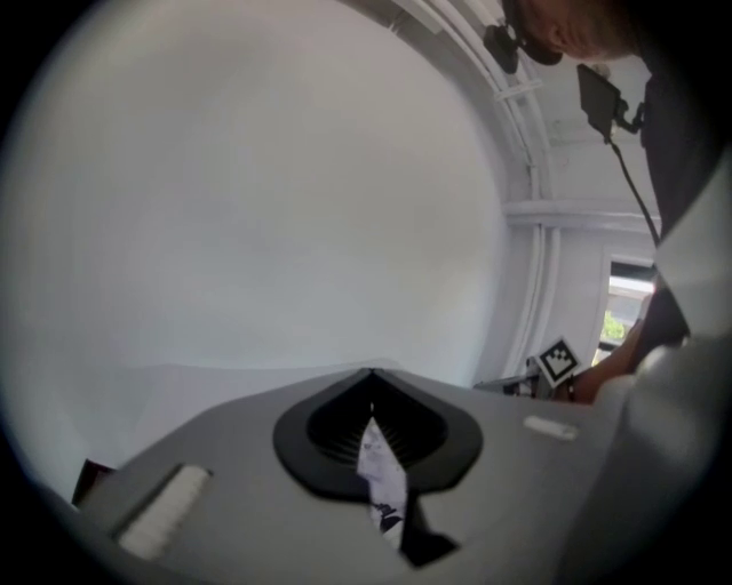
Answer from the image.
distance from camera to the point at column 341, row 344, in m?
0.580 m
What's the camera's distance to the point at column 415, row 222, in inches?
25.7 in
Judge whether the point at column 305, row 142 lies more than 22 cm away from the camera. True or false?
true
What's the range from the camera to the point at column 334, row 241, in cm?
50.3 cm
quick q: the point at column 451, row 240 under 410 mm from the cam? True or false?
false
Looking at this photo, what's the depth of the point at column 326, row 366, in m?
0.561 m
